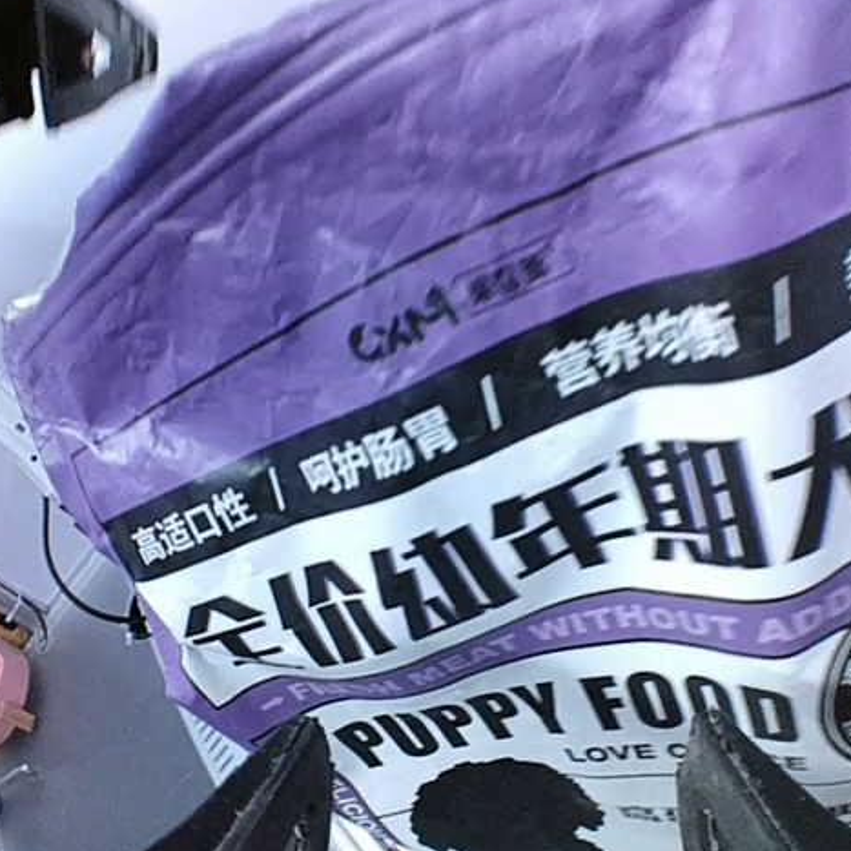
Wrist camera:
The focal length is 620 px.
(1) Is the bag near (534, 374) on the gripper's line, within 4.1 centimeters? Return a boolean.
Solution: False
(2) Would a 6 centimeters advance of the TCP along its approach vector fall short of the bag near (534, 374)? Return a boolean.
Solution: False
